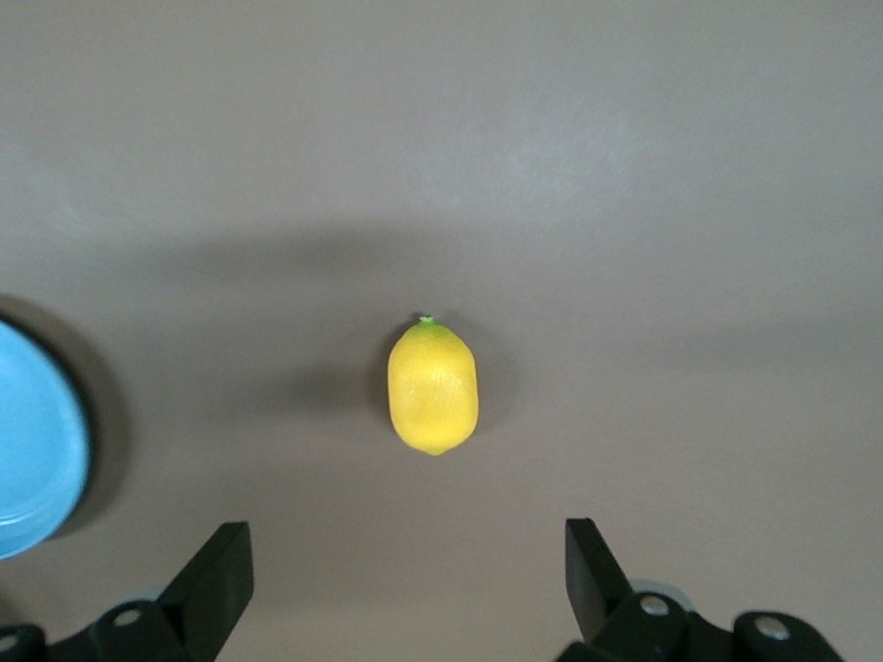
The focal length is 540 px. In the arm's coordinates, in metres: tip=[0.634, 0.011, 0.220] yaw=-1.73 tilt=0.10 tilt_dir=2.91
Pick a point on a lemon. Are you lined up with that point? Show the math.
Lemon: pixel (433, 379)
Where the gripper would land: (426, 370)
Offset right in the image ≈ 0.005 m
Offset up in the image ≈ -0.005 m
Image right, in the arm's axes = (cos(yaw), sin(yaw)) = (cos(-1.73), sin(-1.73)) = (-0.159, -0.987)
Image up, in the arm's axes = (-sin(yaw), cos(yaw)) = (0.987, -0.159)
Move = offset right * image right + offset up * image up = 0.005 * (-0.159, -0.987) + (-0.005) * (0.987, -0.159) = (-0.006, -0.004) m
Goal = tip + move = (0.634, 0.011) + (-0.006, -0.004) = (0.628, 0.007) m
Distance to move = sqrt((-0.006)^2 + (-0.004)^2) = 0.007 m
Lined up (within 0.02 m)? 0.007 < 0.02, so yes
